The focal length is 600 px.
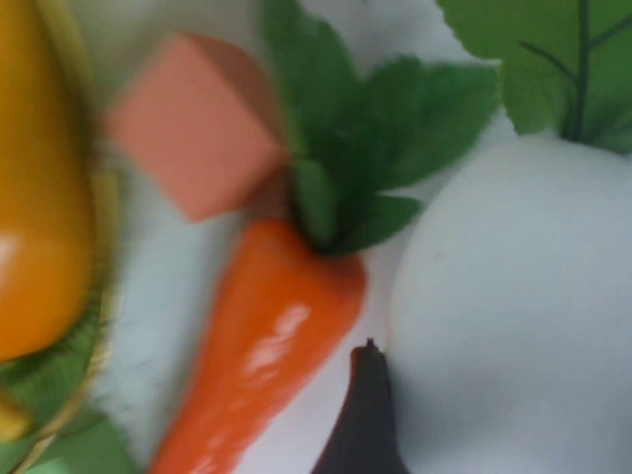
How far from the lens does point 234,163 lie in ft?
0.513

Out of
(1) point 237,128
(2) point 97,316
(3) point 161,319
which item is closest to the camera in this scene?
(1) point 237,128

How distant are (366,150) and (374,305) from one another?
2.02 inches

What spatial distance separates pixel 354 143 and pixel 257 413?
0.284ft

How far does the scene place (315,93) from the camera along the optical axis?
0.156 m

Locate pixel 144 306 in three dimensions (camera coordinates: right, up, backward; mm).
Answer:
(-63, -26, -218)

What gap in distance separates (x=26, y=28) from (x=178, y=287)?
3.70 inches

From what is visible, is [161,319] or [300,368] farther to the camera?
[161,319]

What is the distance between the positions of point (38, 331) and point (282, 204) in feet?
0.282

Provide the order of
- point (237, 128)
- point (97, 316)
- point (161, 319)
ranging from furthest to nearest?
point (161, 319) > point (97, 316) > point (237, 128)

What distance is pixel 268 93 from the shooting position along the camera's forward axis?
173 mm

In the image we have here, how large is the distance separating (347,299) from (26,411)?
129 millimetres

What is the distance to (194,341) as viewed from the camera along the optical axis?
0.705ft

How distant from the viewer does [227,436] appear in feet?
0.619

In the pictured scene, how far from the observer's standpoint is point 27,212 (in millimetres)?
168

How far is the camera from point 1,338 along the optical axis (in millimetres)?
179

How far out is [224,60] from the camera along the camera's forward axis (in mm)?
162

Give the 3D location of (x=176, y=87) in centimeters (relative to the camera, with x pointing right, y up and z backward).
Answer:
(-3.6, 3.9, -15.4)

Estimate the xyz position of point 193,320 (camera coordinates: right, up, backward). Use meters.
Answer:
(-0.044, -0.030, -0.213)

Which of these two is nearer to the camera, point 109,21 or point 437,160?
point 437,160

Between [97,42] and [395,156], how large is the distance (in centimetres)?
10.6

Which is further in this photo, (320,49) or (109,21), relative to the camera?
(109,21)

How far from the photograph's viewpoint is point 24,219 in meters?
0.167
